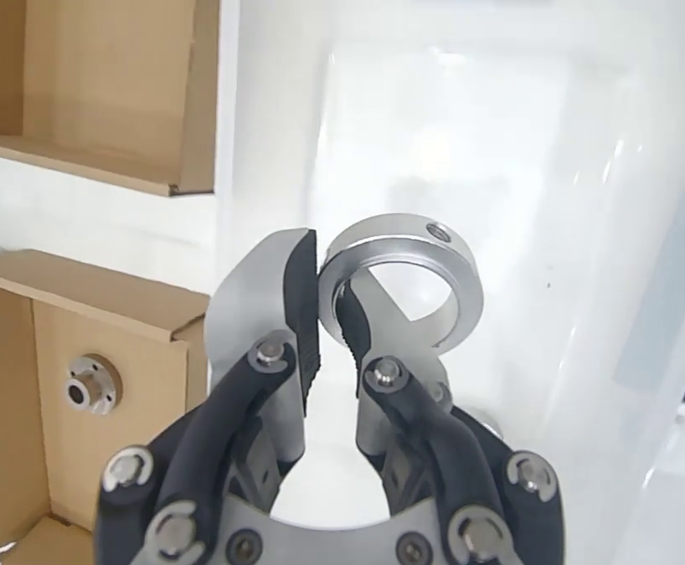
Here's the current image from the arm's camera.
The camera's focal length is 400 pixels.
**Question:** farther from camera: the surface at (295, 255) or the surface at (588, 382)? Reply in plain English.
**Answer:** Of the surface at (295, 255) and the surface at (588, 382), the more remote from the camera is the surface at (588, 382).

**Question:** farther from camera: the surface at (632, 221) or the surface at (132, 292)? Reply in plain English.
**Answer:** Of the surface at (632, 221) and the surface at (132, 292), the more remote from the camera is the surface at (132, 292).

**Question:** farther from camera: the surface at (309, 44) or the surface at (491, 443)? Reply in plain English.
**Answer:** Of the surface at (309, 44) and the surface at (491, 443), the more remote from the camera is the surface at (309, 44).

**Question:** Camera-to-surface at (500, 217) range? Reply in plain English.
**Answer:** Seen from the camera, the surface at (500, 217) lies at a depth of 23.8 cm.

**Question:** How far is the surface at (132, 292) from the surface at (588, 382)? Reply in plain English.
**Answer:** A straight line from the surface at (132, 292) to the surface at (588, 382) would be 30.6 cm long.

